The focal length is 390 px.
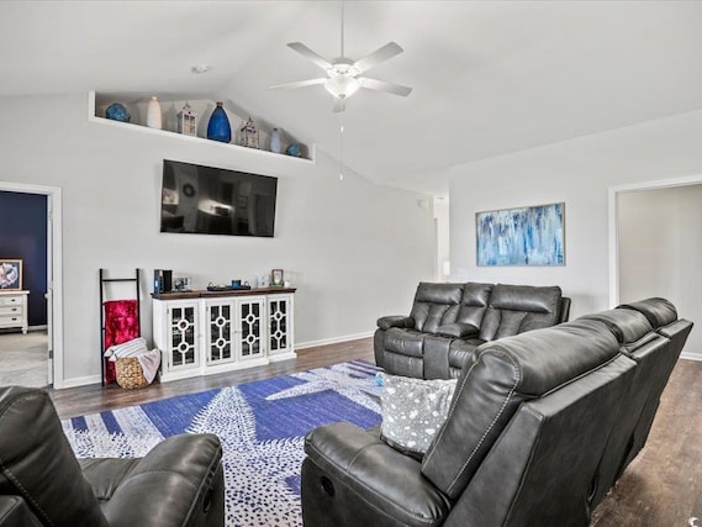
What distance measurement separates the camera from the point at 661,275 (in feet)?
17.5

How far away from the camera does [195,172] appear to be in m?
4.56

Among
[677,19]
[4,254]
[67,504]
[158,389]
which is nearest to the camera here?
[67,504]

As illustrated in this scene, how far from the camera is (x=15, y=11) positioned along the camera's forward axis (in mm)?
2307

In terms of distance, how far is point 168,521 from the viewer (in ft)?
3.08

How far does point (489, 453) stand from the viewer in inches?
39.5

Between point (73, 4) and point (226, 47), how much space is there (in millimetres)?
1456

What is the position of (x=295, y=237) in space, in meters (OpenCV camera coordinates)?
(-0.81, -0.37, 5.66)

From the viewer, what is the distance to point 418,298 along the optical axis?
190 inches

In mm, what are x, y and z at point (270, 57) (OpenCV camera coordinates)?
(-824, -2108, 3996)

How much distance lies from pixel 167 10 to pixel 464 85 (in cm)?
271

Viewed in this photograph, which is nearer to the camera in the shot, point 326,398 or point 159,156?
point 326,398

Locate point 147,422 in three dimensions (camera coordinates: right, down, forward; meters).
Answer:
(-1.55, 1.21, 2.93)

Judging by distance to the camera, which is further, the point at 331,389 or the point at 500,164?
the point at 500,164

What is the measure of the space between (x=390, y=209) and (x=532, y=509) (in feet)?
19.8

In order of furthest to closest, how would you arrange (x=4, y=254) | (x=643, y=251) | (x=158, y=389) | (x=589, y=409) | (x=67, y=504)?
(x=4, y=254), (x=643, y=251), (x=158, y=389), (x=589, y=409), (x=67, y=504)

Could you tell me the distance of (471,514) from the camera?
1020mm

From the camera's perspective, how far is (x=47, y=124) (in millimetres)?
3696

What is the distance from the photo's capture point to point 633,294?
5590 mm

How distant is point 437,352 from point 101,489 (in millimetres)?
2976

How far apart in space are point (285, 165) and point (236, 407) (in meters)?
3.45

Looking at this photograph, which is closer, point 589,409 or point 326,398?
point 589,409

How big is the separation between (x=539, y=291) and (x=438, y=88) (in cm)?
228
